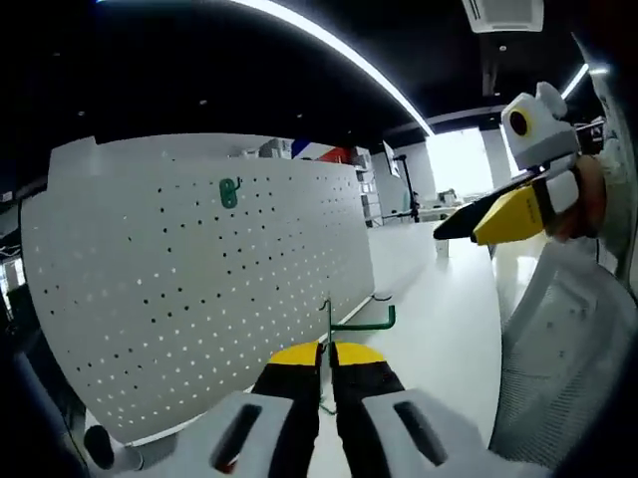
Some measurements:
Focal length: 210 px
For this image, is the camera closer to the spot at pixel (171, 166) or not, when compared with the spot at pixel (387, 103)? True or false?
true
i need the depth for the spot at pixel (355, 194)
Maybe 54 centimetres.
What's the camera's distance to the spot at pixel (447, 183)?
The camera is 452 centimetres from the spot at pixel (447, 183).
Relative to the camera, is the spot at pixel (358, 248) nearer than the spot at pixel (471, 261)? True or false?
true
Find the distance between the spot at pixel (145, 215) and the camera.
19 centimetres from the camera.
